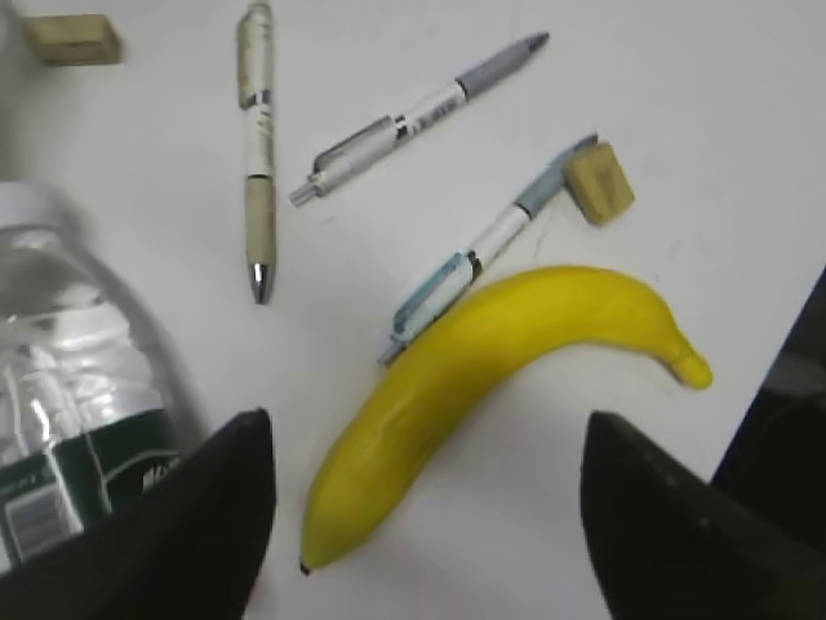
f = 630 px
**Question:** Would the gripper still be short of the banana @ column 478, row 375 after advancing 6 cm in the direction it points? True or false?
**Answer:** true

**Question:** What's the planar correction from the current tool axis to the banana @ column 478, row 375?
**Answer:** 2.2 cm right, 4.8 cm down

